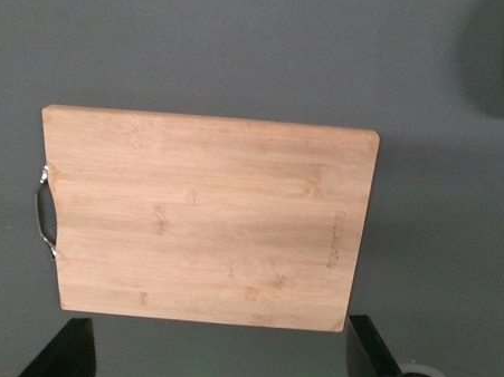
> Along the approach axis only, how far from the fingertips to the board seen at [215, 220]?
29.4 centimetres
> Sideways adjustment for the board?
2.6 centimetres left
